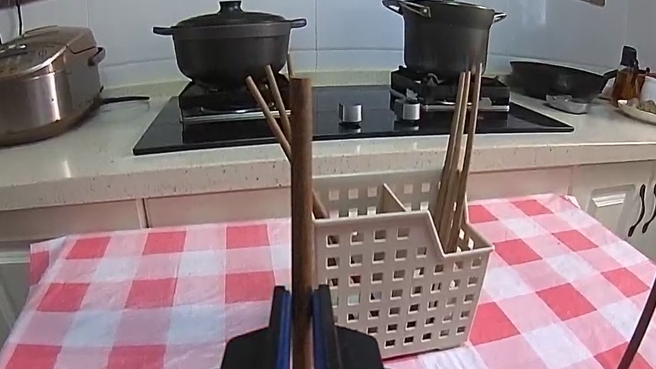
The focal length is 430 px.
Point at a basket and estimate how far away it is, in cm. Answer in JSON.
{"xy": [401, 290], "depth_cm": 32.0}
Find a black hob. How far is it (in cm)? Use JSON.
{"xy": [166, 134], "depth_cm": 67.6}
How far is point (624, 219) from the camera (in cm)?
77.3
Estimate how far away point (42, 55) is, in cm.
66.9
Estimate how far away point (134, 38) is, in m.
1.01
